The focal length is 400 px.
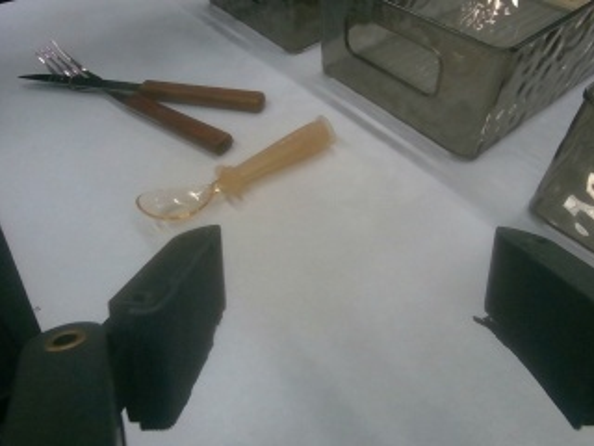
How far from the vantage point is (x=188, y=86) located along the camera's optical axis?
31.0 cm

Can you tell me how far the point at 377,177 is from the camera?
25.3 centimetres

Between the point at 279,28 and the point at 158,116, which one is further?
the point at 279,28

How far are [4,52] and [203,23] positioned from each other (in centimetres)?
18.0

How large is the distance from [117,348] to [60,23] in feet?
1.498

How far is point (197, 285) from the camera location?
3.21 inches

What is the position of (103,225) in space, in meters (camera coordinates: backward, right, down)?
(-0.242, -0.113, 0.002)

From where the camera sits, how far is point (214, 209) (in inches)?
9.60

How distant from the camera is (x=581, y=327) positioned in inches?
2.69

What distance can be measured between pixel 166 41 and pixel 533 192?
333 millimetres

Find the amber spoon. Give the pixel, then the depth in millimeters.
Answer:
(236, 171), 250 millimeters

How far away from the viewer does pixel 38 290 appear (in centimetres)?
21.6

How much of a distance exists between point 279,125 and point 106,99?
5.62 inches

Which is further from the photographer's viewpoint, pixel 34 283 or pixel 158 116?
pixel 158 116

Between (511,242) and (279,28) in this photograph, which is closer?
(511,242)

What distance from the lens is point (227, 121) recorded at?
0.298 m

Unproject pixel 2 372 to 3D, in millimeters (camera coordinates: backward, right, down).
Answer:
(-263, -185, 94)

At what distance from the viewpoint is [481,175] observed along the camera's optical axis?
24.7cm
